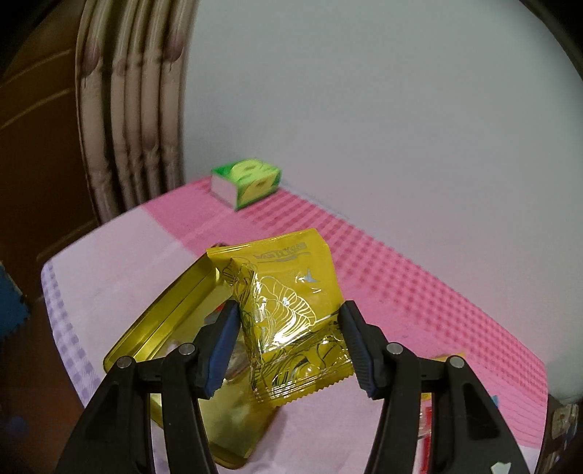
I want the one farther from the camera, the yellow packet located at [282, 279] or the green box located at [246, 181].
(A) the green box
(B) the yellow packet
A
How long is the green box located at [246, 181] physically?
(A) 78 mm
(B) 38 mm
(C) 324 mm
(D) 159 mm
D
